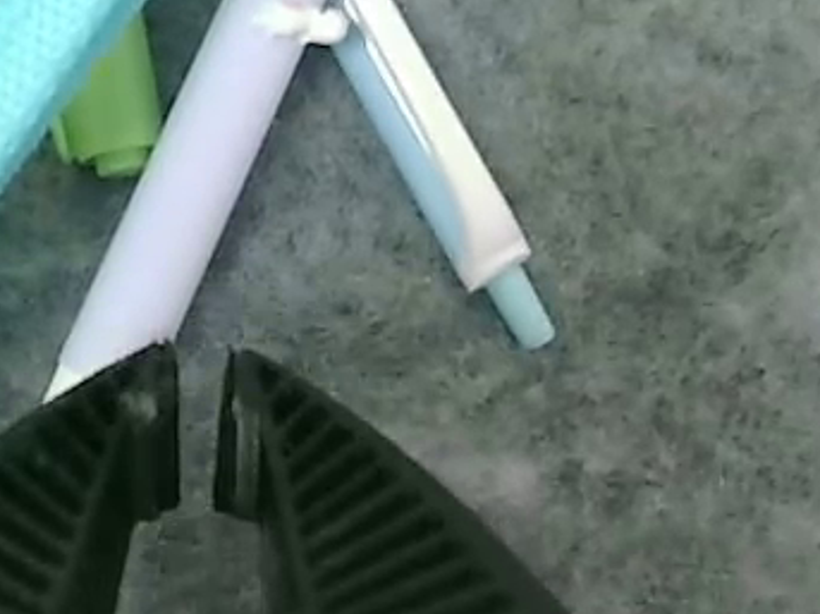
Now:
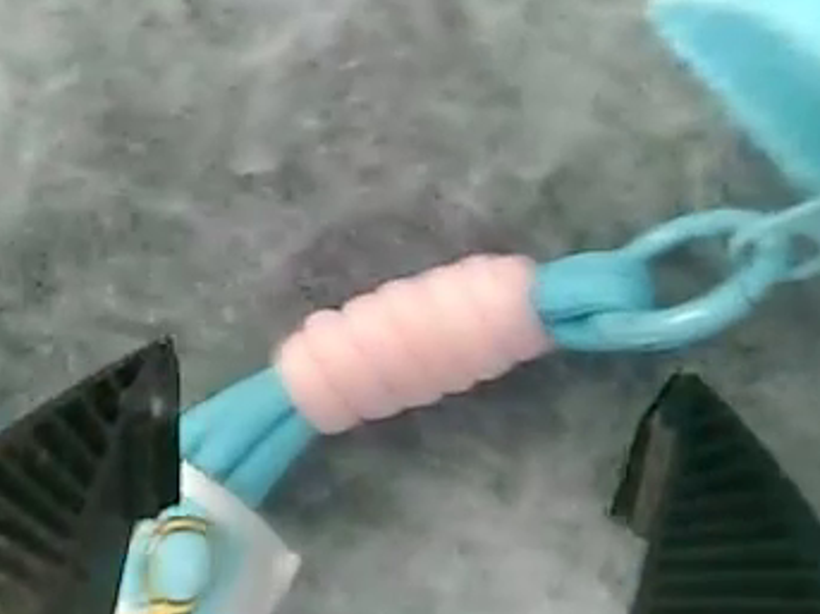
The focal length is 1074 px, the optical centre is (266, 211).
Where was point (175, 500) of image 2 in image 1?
on the gripper
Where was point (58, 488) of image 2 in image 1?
on the gripper
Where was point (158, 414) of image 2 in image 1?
on the gripper
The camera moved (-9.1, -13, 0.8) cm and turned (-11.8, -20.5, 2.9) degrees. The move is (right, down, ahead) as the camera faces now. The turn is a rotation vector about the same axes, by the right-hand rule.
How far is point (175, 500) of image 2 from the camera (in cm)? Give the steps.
In image 1: it moves with the camera, so can't triangulate
Depth by eye ≈ 12.4 cm
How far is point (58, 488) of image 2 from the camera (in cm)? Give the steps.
In image 1: it moves with the camera, so can't triangulate
Depth by eye ≈ 10.7 cm
